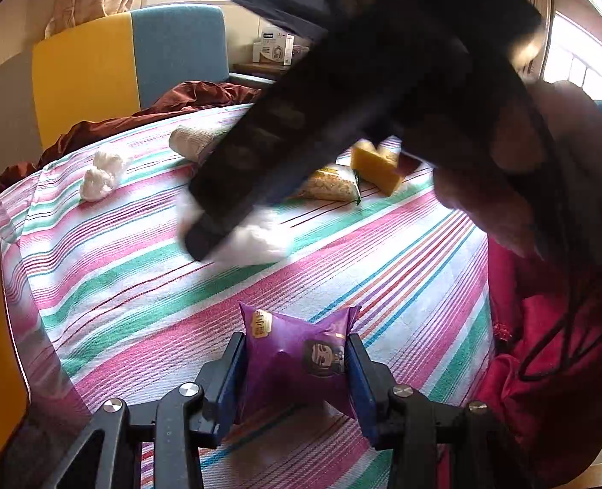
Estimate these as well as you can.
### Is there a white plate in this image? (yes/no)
no

### Identify whichever of pixel [202, 445] and pixel [374, 288] lies farther from the camera. Answer in a sentence.
Seen from the camera, of pixel [202, 445] and pixel [374, 288] the further one is pixel [374, 288].

### Locate a striped bedsheet and estimate the distance from the camera (cm).
[138, 279], 14 cm

### Find a purple snack packet and give the pixel.
[288, 369]

